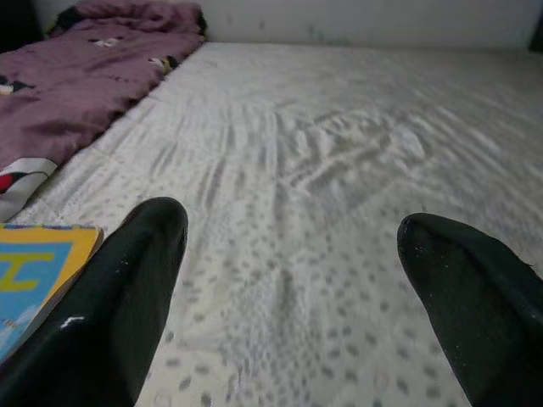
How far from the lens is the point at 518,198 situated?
0.378m

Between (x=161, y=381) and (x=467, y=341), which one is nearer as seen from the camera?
(x=467, y=341)

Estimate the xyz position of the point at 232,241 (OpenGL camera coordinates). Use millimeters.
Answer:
(-38, -33, -305)

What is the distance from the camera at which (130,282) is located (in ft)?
0.209

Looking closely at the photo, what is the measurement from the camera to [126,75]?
0.709 m

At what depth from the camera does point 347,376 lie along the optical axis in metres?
0.203

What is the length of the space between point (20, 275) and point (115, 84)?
511 mm

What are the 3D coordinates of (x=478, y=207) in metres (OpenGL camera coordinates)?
(0.215, -0.003, -0.361)

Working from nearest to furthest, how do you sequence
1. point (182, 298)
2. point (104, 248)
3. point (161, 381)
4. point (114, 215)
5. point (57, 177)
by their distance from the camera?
point (104, 248)
point (161, 381)
point (182, 298)
point (114, 215)
point (57, 177)

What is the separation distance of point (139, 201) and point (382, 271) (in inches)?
9.69

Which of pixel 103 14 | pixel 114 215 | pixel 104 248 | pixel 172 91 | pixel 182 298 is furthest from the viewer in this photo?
pixel 103 14

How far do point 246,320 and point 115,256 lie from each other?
182 mm

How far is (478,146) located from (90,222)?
51.5 centimetres

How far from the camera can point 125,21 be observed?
1.125 m

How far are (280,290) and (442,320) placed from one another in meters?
0.183

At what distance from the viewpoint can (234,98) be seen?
66.3 centimetres

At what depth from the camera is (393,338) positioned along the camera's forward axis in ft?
0.737

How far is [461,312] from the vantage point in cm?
7.4

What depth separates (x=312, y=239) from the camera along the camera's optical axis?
0.309m

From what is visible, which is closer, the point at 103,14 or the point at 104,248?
the point at 104,248

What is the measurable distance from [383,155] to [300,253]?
0.774 ft

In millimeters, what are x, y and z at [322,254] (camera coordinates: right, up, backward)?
(41, -43, -292)

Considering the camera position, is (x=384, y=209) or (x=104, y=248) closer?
(x=104, y=248)
